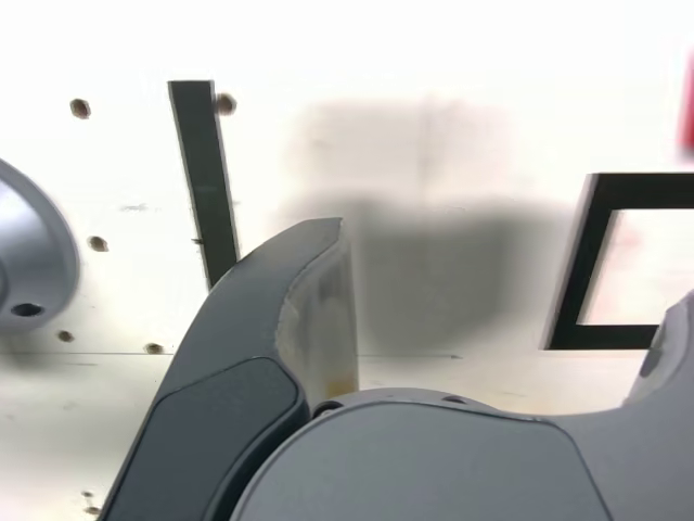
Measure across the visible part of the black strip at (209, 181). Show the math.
True size ≈ 1.9 cm
Opposite edges: (188, 185), (227, 179)
Size in the image = √((227 - 188)² + (185 - 179)²) = 39 px
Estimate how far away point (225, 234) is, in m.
0.214
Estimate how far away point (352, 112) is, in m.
0.185
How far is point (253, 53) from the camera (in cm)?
17.4
